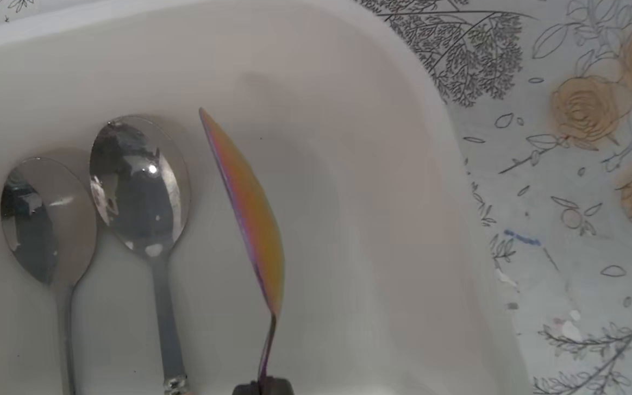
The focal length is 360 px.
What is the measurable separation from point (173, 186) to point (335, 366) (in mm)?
85

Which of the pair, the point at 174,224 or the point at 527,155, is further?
the point at 527,155

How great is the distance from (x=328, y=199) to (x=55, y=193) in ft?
0.325

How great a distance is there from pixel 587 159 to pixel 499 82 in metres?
0.045

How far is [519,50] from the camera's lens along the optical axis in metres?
0.170

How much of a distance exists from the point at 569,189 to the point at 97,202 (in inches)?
7.13

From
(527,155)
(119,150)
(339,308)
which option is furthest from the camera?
(527,155)

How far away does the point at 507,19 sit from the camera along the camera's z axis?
172mm

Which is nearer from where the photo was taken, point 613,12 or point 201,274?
point 201,274

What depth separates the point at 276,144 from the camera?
0.145 metres

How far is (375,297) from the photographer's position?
144 millimetres

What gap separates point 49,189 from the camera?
0.371ft

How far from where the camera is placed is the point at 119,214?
117mm

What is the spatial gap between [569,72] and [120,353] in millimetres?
210

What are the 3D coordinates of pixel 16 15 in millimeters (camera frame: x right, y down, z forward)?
(-133, -76, 142)

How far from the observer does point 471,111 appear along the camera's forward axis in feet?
0.537

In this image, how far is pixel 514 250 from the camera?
0.519 feet

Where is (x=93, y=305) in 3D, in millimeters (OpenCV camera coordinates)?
(-84, 39, 128)

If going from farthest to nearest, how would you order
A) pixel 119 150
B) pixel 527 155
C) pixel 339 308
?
pixel 527 155 → pixel 339 308 → pixel 119 150

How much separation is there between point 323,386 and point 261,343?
2.6cm

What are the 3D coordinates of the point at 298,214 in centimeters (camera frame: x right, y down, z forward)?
(-0.8, 0.6, 14.3)

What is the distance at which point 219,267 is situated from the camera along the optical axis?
0.137 meters
